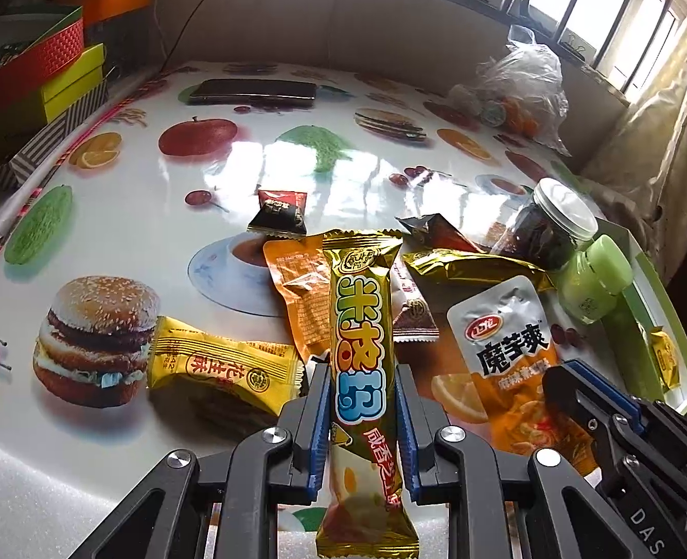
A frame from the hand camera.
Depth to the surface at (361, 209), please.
24.3 cm

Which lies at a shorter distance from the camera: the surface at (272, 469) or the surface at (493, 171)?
The surface at (272, 469)

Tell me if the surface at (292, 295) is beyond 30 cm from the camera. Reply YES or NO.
NO

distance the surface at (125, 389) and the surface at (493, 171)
41.6 cm

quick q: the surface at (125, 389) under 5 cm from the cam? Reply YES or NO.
NO

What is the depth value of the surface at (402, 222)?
23.4 cm

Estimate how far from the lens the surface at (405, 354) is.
17.4 cm

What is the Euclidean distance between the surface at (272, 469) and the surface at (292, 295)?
11.3 cm

